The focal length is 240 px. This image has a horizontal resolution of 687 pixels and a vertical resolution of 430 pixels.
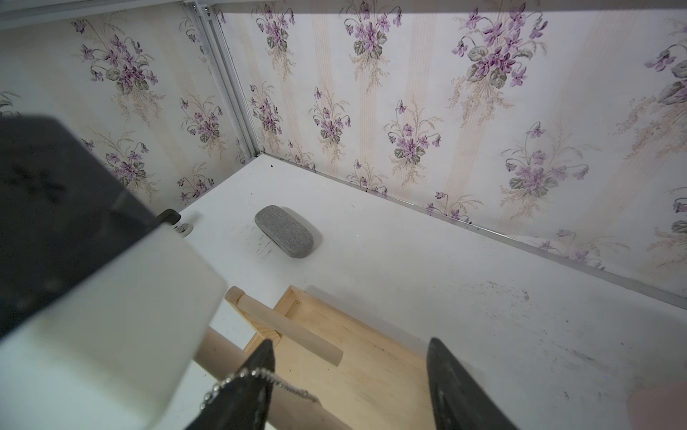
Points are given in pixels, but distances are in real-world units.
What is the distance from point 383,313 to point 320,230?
8.58 inches

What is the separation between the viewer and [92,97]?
1.613 ft

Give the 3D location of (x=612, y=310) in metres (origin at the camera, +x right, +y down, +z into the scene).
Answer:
(0.421, 0.143, 0.380)

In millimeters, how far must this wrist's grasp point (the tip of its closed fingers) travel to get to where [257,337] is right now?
315

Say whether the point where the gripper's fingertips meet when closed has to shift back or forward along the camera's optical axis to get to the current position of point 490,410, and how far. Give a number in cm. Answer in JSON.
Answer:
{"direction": "back", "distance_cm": 3.3}

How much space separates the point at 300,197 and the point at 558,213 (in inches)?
21.34

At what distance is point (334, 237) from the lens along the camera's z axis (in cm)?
52.5

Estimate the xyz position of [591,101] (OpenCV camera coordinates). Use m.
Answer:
(0.348, -0.147, 0.340)

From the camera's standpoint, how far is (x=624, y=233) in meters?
0.405

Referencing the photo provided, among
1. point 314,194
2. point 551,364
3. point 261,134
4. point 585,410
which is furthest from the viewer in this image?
point 261,134

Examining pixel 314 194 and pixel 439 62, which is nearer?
pixel 439 62

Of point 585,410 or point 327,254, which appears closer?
point 585,410

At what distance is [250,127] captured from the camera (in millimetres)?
781

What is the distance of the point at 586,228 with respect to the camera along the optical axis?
43.1 cm

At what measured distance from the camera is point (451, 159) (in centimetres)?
49.4

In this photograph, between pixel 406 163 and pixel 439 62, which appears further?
pixel 406 163

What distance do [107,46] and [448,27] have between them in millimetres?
656

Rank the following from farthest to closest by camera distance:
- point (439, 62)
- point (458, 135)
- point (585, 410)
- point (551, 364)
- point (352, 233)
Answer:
point (352, 233), point (458, 135), point (439, 62), point (551, 364), point (585, 410)

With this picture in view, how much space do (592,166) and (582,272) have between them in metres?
0.178

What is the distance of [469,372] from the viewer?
0.337m

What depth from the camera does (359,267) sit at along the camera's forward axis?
0.468 m

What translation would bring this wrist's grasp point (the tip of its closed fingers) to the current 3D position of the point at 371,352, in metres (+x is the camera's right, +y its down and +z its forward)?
(0.038, 0.144, 0.266)

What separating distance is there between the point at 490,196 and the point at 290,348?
46.0 cm

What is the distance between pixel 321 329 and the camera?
0.390m

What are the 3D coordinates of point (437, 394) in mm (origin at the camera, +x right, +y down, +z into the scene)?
(32, 59, 84)

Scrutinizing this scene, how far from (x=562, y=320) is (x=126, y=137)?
921mm

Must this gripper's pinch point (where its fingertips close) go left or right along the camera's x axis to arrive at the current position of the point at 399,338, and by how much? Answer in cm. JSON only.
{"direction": "right", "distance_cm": 8.3}
